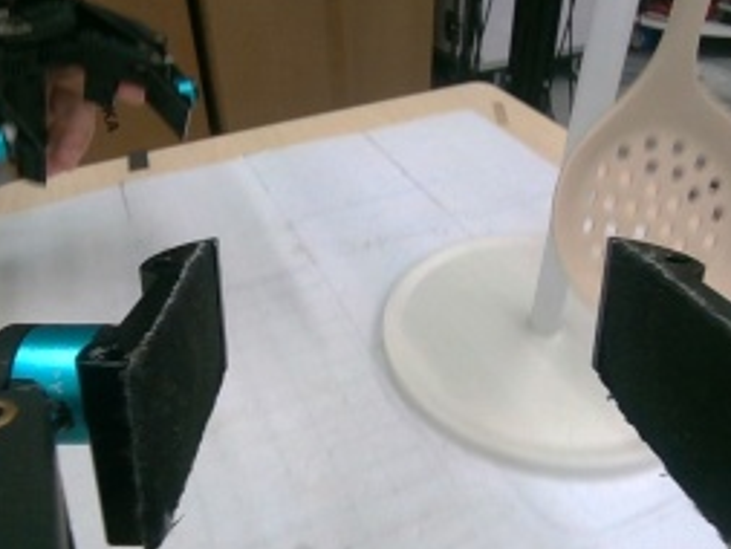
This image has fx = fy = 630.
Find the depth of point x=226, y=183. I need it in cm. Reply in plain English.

Point x=226, y=183 is at a depth of 58.7 centimetres.

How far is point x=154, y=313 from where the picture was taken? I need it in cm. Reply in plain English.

Point x=154, y=313 lies at roughly 7.8 centimetres from the camera.

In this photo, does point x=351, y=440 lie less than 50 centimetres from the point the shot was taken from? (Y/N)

Y

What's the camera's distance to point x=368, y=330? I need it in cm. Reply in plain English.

From where the picture was taken, point x=368, y=330 is about 42.3 centimetres away.

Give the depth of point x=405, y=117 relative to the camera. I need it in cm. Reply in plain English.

From the viewpoint of this photo, point x=405, y=117 is 73.1 centimetres away.

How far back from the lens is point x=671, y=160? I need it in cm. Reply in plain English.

Point x=671, y=160 has a depth from the camera of 28.1 centimetres.

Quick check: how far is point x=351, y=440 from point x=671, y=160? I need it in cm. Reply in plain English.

In the real scene, point x=351, y=440 and point x=671, y=160 are separated by 21.6 centimetres, point to point.

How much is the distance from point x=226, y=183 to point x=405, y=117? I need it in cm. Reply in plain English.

Taking depth into account, point x=226, y=183 and point x=405, y=117 are 24.8 centimetres apart.

